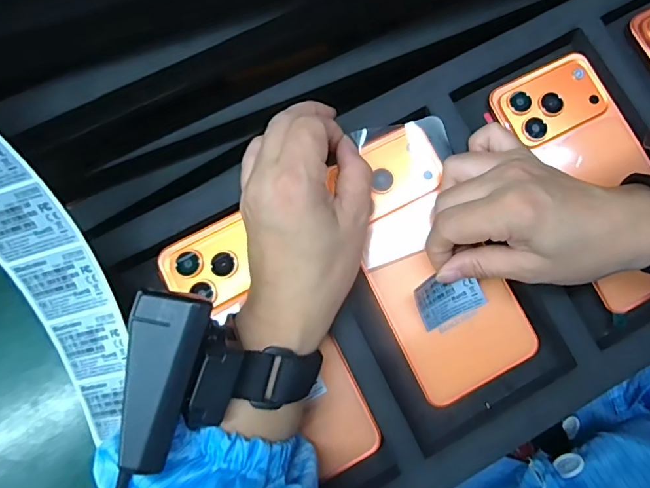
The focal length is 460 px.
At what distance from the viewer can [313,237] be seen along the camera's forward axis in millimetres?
233

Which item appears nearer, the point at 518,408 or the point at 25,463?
the point at 518,408

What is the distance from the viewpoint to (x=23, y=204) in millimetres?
252

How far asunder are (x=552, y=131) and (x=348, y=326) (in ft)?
0.58

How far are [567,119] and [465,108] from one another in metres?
0.07

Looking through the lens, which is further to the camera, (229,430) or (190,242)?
(190,242)

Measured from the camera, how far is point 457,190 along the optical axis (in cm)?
24.8

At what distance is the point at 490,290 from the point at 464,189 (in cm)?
7.0

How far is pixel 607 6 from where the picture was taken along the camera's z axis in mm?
261

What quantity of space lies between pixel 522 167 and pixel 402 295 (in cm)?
10.7

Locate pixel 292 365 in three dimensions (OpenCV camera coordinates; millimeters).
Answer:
(-13, 57, 236)

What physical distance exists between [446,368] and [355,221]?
10.9 cm

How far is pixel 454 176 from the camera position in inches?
10.12

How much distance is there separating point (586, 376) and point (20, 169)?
1.015ft

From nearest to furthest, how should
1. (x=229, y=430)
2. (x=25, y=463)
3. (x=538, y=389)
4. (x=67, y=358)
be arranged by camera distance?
1. (x=229, y=430)
2. (x=538, y=389)
3. (x=67, y=358)
4. (x=25, y=463)

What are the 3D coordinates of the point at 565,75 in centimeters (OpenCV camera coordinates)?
(16.1, -11.3, 27.4)

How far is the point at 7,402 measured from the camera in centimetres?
36.5

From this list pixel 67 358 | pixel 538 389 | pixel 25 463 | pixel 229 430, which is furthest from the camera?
pixel 25 463

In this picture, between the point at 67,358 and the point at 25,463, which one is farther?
the point at 25,463

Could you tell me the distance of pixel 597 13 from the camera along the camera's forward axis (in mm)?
262

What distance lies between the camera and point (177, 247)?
30.6 cm

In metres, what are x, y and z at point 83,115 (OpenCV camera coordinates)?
(-0.130, -0.074, 0.280)

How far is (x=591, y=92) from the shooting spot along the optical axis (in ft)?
0.89
